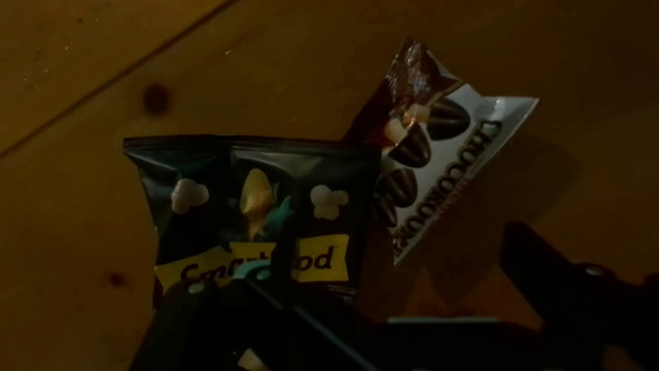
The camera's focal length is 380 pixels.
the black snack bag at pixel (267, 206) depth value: 7.5 in
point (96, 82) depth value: 8.9 in
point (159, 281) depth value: 7.4 in
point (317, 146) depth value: 7.2 in
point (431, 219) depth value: 7.3 in
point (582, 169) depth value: 8.0 in
